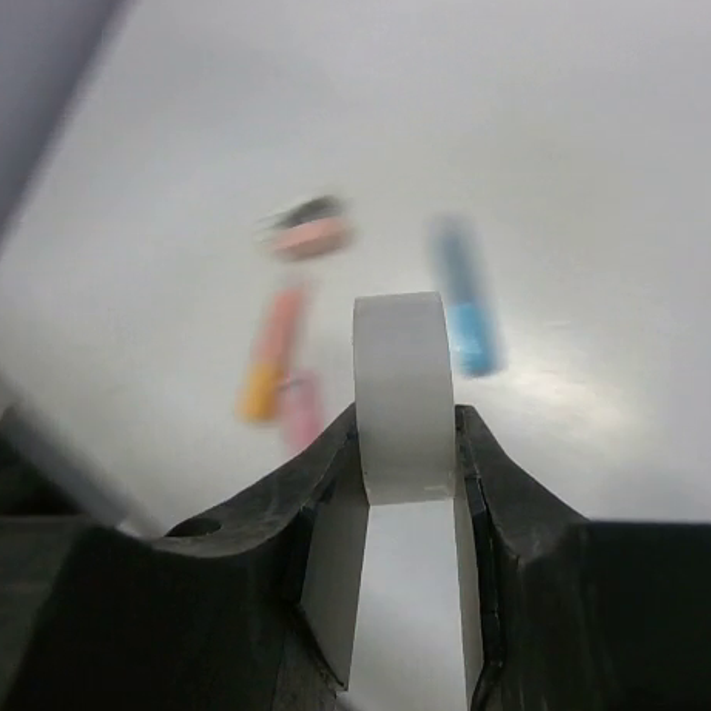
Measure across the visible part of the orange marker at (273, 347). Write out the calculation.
Physical size ≈ 10.6 cm
Opposite edges: (253, 420), (292, 285)
Size in pixels = sqrt((292 - 253)^2 + (420 - 285)^2) = 141 px
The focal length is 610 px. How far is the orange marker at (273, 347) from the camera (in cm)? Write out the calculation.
Depth = focal length * physical size / size in pixels = 610 * 10.6 / 141 = 45.9 cm
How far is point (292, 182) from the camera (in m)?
0.502
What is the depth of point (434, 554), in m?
0.383
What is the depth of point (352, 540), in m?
0.115
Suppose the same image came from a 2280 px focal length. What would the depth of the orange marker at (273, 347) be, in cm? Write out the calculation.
Depth = focal length * physical size / size in pixels = 2280 * 10.6 / 141 = 171.4 cm
